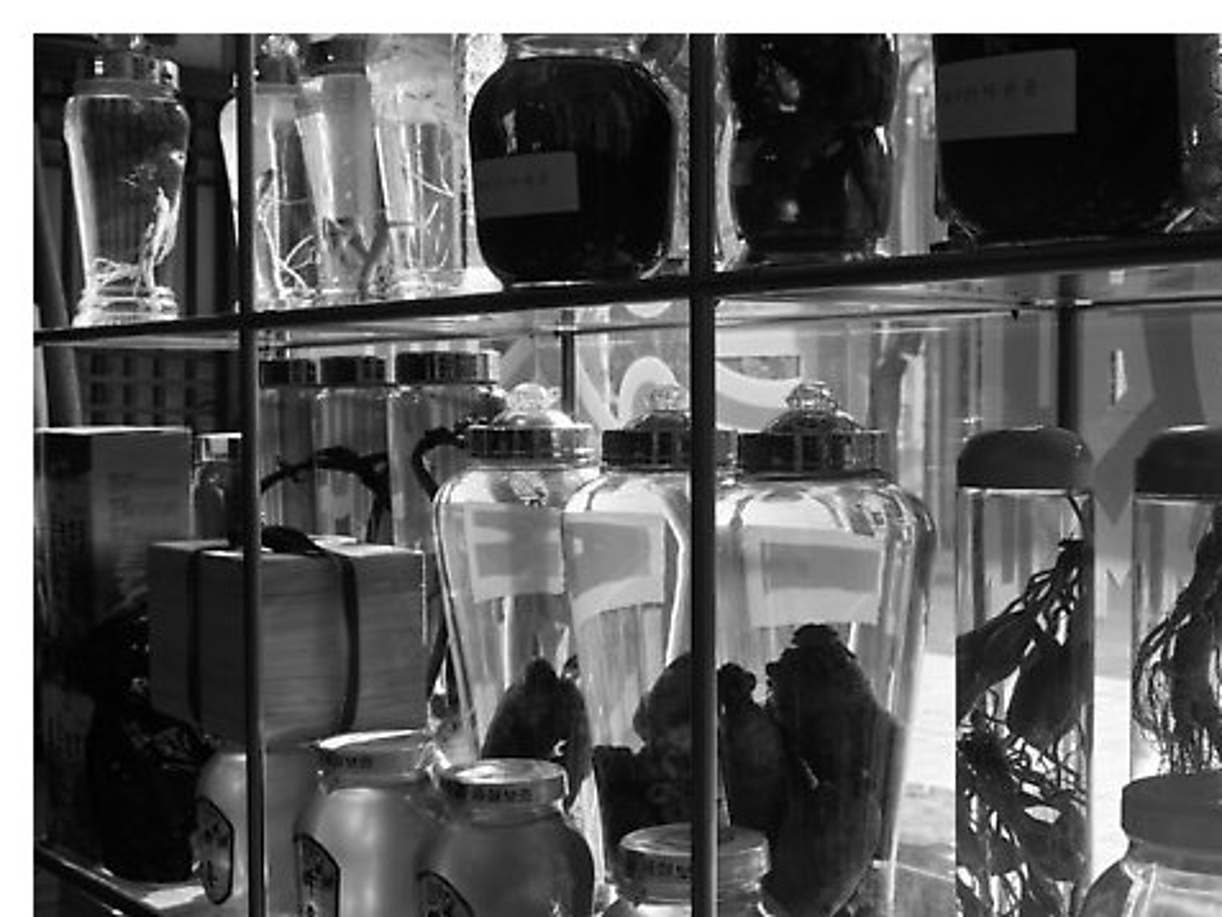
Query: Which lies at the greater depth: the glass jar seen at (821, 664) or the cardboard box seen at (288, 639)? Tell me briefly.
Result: The cardboard box is the more distant one.
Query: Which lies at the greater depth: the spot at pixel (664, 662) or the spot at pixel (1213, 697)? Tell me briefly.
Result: The spot at pixel (664, 662) is the more distant one.
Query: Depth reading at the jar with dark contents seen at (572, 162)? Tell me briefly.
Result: 1.79 m from the camera.
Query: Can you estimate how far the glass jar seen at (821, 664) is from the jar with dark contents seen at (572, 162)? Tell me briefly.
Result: I get 0.40 m.
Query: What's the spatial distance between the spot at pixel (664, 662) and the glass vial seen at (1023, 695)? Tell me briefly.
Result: 0.32 m
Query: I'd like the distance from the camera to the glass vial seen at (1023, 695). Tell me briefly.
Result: Around 1.72 m.
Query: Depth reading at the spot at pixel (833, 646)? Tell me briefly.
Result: About 1.80 m.
